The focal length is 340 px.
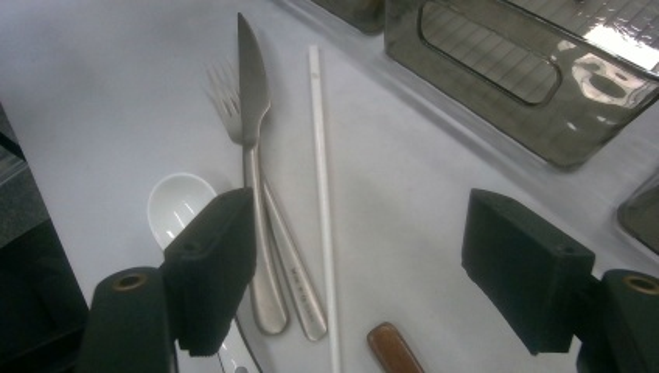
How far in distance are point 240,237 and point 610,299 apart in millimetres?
77

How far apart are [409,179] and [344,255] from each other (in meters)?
0.061

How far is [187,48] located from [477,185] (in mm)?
250

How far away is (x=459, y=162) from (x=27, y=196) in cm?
138.9

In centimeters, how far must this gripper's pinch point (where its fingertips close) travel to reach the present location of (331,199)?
9.3

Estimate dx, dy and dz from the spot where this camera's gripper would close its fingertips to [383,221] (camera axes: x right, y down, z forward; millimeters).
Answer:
(22, 14, 83)

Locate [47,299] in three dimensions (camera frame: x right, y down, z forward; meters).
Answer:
(-0.216, 0.087, 0.258)

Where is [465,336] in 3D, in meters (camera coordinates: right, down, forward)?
(0.067, 0.073, 0.165)

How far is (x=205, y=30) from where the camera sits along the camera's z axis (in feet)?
0.945

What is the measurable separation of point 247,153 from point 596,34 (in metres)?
0.181

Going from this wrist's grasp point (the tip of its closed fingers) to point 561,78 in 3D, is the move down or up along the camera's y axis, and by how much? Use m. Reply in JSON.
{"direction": "up", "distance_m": 0.056}

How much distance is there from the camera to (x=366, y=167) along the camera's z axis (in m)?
0.212

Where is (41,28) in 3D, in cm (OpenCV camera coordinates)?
(-27.2, -14.9, 31.7)

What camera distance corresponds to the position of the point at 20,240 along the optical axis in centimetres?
34.7

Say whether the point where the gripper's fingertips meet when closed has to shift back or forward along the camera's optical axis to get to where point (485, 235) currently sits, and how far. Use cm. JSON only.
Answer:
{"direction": "back", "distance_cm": 2.3}

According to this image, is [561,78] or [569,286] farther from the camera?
[561,78]

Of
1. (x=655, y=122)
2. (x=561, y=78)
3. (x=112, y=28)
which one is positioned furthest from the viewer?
(x=112, y=28)

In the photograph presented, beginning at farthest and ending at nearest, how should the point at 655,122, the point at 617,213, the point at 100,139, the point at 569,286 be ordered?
1. the point at 100,139
2. the point at 655,122
3. the point at 617,213
4. the point at 569,286

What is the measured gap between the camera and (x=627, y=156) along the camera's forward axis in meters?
0.193

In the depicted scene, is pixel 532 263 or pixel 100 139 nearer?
pixel 532 263

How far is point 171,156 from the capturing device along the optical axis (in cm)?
23.5

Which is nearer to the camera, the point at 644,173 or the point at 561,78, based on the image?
the point at 561,78

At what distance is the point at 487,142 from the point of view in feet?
0.682

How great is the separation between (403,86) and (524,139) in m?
0.085

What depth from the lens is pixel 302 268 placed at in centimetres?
18.7

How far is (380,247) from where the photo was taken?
0.189m

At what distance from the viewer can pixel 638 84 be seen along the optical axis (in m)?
0.131
